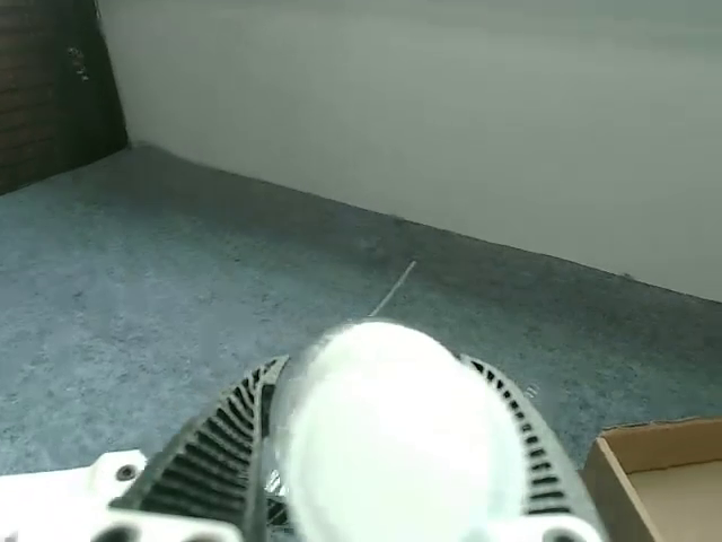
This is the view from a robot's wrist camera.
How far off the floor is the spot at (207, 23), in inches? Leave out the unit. 6.5
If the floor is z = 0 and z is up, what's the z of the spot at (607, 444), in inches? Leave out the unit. 1.4
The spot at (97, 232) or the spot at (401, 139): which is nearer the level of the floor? spot at (97, 232)
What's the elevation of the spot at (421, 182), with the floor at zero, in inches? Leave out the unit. 1.5
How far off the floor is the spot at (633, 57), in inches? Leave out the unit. 7.2
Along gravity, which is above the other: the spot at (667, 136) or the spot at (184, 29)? spot at (184, 29)
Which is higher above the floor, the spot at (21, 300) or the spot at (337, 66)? spot at (337, 66)
